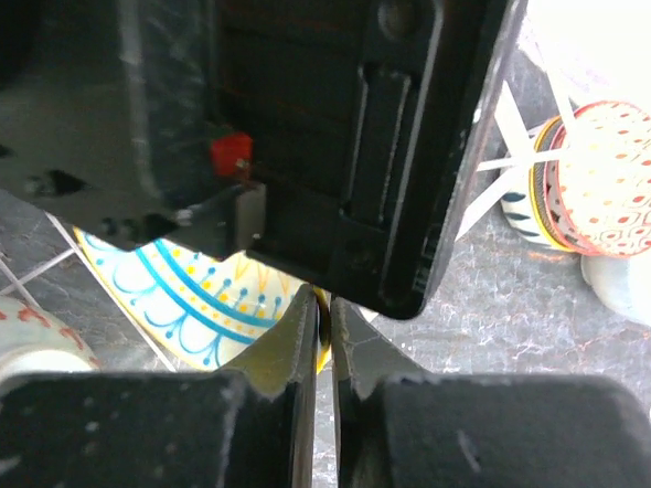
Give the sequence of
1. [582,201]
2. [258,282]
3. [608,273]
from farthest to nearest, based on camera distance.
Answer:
[608,273] → [582,201] → [258,282]

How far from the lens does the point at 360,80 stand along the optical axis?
51 mm

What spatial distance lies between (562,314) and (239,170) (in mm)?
449

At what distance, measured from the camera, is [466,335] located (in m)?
0.36

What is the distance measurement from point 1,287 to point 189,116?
8.83 inches

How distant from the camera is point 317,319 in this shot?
10.6cm

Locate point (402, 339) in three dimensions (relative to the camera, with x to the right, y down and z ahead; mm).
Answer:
(59, 74, 333)

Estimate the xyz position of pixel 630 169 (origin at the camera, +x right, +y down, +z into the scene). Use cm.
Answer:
(25.2, -6.1, 35.0)

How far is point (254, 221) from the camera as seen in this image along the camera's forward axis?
62mm

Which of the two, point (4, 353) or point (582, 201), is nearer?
point (4, 353)

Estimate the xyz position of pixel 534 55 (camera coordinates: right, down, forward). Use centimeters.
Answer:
(19.7, -17.7, 40.1)

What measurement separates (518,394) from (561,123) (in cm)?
35.3

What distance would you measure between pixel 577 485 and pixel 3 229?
260 millimetres

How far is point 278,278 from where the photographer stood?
203 mm

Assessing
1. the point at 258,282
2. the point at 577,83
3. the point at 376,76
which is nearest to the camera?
the point at 376,76

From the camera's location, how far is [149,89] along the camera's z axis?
4.5cm

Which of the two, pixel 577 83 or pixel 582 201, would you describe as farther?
pixel 577 83

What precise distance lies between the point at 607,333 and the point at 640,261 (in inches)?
5.38

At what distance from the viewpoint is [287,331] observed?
3.88 inches

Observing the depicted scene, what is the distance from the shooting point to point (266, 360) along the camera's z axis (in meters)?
0.08

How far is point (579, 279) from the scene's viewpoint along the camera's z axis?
439 millimetres

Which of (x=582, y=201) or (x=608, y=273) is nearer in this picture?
(x=582, y=201)

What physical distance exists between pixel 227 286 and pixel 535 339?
32.9 cm
